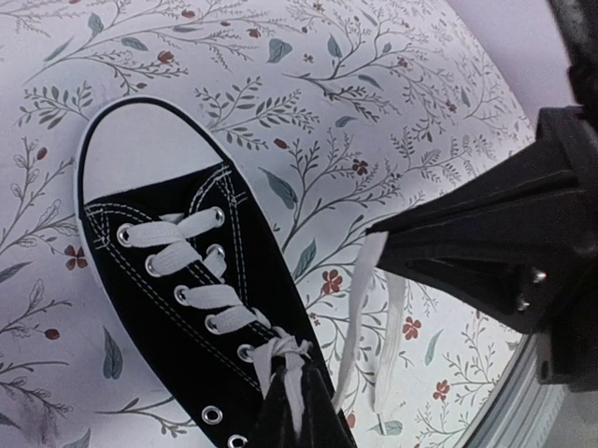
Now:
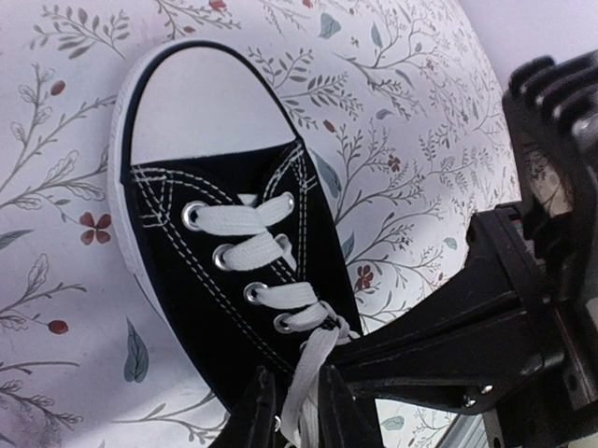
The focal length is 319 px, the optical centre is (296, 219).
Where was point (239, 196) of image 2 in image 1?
[164, 216]
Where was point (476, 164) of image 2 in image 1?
[471, 153]
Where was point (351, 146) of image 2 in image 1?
[307, 158]
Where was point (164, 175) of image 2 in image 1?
[101, 208]
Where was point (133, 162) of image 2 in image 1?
[84, 202]
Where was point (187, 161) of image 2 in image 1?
[117, 195]
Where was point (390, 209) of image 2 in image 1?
[358, 212]
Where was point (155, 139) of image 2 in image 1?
[95, 182]
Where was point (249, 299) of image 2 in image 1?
[180, 300]
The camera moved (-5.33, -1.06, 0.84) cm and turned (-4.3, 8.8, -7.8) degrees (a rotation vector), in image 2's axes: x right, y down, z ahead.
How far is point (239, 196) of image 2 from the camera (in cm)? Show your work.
Same point in image 1: (164, 216)
Lens distortion: too large to triangulate
Depth by eye ~ 10.7 cm
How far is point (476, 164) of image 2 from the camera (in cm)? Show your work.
Same point in image 1: (471, 153)
Lens distortion: too large to triangulate
Depth by eye ~ 32.0 cm
